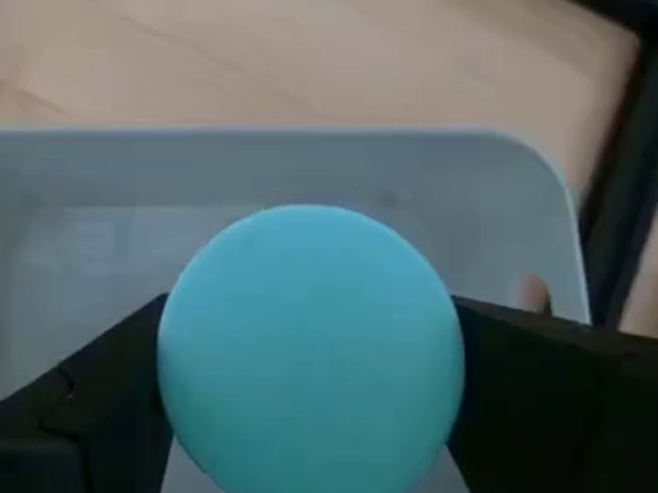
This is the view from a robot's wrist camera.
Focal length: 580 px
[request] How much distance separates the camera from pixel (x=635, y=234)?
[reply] Approximately 0.252 m.
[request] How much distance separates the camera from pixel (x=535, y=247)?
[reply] Approximately 0.190 m.
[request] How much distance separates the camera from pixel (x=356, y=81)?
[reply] Approximately 0.249 m.
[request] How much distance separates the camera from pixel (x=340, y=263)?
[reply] Approximately 0.086 m.
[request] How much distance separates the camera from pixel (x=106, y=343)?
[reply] Approximately 0.078 m.
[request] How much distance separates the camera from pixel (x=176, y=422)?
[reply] Approximately 0.081 m.
